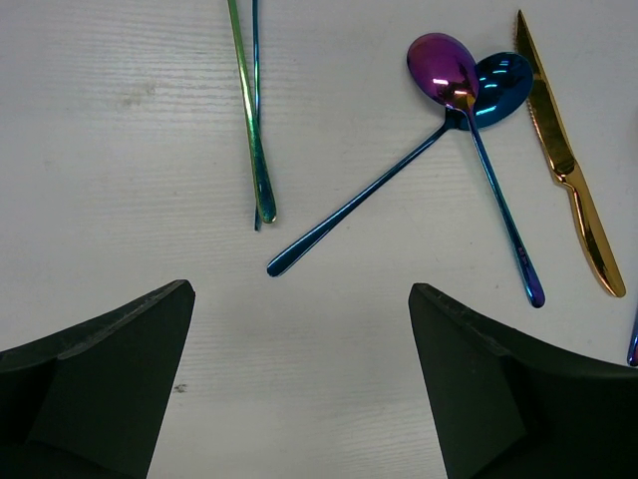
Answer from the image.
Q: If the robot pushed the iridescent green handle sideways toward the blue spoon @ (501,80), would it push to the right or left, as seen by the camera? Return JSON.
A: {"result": "right"}
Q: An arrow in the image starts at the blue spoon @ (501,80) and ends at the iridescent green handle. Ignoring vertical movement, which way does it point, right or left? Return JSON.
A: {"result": "left"}
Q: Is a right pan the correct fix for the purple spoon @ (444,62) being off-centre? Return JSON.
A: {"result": "yes"}
